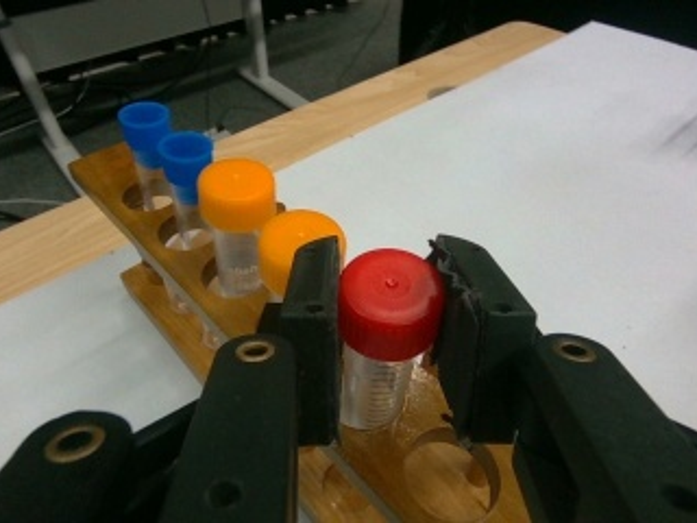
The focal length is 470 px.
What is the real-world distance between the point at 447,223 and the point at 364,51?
76.44 inches

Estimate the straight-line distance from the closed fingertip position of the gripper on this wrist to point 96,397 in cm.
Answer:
17.2

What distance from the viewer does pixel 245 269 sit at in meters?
0.141

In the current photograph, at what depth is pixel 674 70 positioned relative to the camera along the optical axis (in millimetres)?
480

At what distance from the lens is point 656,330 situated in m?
0.249

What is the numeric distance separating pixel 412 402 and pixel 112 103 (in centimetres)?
190.9

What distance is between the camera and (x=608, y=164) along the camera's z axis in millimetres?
359

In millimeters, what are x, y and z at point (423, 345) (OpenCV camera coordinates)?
(13, 15, 84)

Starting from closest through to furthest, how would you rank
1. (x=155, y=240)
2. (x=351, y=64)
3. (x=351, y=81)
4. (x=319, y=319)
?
(x=319, y=319)
(x=155, y=240)
(x=351, y=81)
(x=351, y=64)

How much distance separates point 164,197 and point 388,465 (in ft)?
0.425

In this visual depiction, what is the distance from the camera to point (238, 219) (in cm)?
12.4

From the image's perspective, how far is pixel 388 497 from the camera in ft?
0.347

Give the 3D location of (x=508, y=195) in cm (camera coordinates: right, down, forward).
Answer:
(11.1, -4.6, 33.0)

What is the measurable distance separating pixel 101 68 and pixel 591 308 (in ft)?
6.822

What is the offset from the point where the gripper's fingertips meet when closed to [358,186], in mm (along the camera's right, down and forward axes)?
(-2, -60, 221)

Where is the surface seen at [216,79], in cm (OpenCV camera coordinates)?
(-51.1, -70.6, 181.6)

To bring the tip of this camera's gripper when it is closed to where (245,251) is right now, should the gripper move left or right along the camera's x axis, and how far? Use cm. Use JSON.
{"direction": "left", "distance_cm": 3.8}

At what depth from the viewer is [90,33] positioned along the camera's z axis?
1.368 meters

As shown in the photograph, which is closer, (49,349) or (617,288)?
(49,349)

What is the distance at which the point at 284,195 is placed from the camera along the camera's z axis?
12.84 inches

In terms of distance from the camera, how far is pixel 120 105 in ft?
5.512

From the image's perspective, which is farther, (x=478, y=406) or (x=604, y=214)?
(x=604, y=214)

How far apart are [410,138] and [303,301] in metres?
0.328

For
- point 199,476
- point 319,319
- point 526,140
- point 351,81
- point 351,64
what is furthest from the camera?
point 351,64

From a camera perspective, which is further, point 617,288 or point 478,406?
point 617,288

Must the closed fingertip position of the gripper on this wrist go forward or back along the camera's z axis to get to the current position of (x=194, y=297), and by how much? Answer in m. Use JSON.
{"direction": "forward", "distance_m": 0.038}

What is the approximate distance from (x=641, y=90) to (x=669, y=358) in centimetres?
32.1
